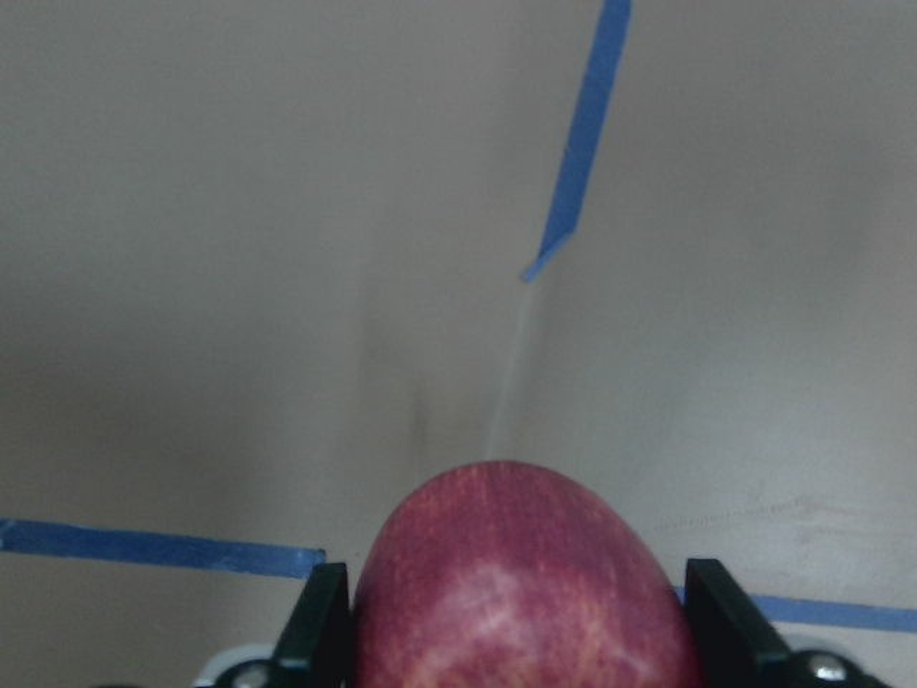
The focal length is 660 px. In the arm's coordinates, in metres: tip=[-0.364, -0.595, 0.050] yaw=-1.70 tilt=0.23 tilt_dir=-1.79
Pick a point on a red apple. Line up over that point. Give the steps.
Red apple: at (505, 576)
Where the gripper would land: (462, 502)
Error right in the picture ~ -0.013 m (measured parallel to the ground, though from here the point appears right of the landing spot)
Error up in the picture ~ 0.023 m (measured parallel to the ground, though from here the point appears below the landing spot)
Picture right, in the arm's axes = (cos(yaw), sin(yaw)) = (cos(-1.70), sin(-1.70)) = (-0.129, -0.992)
Picture up, in the arm's axes = (-sin(yaw), cos(yaw)) = (0.992, -0.129)
Move = error right * picture right + error up * picture up = -0.013 * (-0.129, -0.992) + 0.023 * (0.992, -0.129) = (0.024, 0.010) m
New position = tip + move = (-0.364, -0.595) + (0.024, 0.010) = (-0.340, -0.585) m
Distance to move = sqrt(0.024**2 + 0.010**2) = 0.026 m
Lined up already (within 0.02 m)? 0.026 >= 0.02, so no
